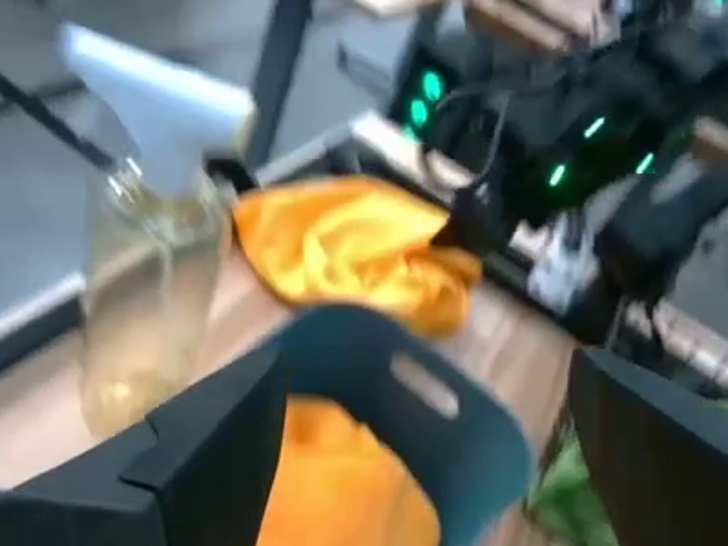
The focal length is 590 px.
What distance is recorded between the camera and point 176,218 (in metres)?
0.303

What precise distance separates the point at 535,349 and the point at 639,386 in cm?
57.6

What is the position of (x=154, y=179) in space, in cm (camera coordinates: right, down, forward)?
(-10.2, -4.5, 29.1)

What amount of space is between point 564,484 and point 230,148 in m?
0.367

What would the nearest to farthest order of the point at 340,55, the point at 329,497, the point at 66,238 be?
the point at 329,497
the point at 66,238
the point at 340,55

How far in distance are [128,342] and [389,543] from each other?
0.647 feet

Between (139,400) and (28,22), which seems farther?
(28,22)

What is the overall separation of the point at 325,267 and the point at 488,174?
0.183m

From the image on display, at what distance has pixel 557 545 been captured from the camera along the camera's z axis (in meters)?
0.479

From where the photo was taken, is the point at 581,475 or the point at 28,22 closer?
the point at 581,475

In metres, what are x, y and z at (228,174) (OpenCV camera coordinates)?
(-0.142, -0.104, 0.627)

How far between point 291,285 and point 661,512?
490 mm

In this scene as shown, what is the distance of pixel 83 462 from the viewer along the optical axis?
0.210 feet

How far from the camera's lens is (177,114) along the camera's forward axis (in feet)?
0.872

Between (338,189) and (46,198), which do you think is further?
(46,198)

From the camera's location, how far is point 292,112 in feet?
8.371

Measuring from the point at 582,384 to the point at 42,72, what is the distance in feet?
8.263

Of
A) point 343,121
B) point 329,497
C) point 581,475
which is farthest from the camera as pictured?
point 343,121

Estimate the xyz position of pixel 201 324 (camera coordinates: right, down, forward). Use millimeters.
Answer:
(-103, 33, 380)

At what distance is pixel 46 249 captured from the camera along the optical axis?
1619 millimetres

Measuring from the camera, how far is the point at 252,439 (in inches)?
3.39

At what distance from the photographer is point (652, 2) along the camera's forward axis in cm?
147.8

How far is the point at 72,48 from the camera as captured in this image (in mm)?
260
